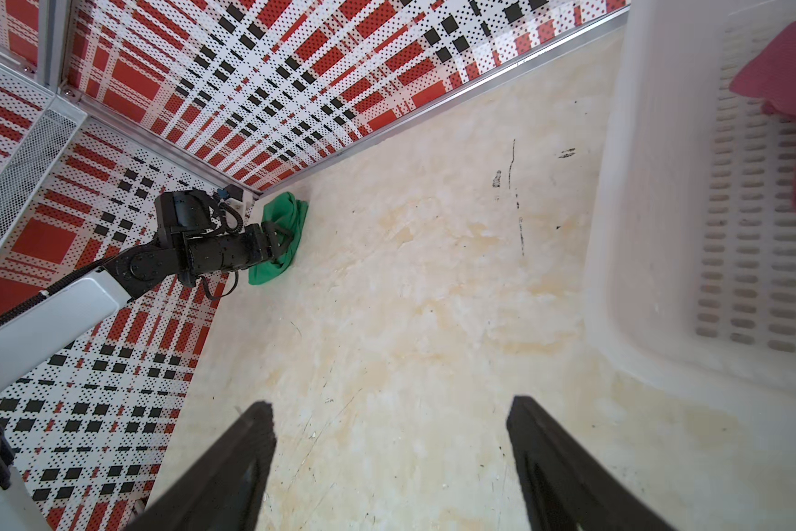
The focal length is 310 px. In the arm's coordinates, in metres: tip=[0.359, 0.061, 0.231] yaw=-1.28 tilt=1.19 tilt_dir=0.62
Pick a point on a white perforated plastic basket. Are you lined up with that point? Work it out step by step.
White perforated plastic basket: pixel (636, 218)
Going straight down, the gripper lands at: (566, 455)
Error right in the image ≈ 0.095 m
Error up in the image ≈ 0.106 m
Image right, in the arm's axes = (cos(yaw), sin(yaw)) = (cos(-1.28), sin(-1.28)) = (0.287, -0.958)
Image up, in the arm's axes = (-sin(yaw), cos(yaw)) = (0.958, 0.287)
Move = error right × image right + error up × image up = 0.095 × (0.287, -0.958) + 0.106 × (0.958, 0.287) = (0.129, -0.061) m
Goal = tip + move = (0.359, 0.061) + (0.129, -0.061) = (0.488, 0.000) m
Length of the move = √(0.129² + (-0.061)²) = 0.143 m
Lined up (within 0.02 m)? 0.143 ≥ 0.02, so no
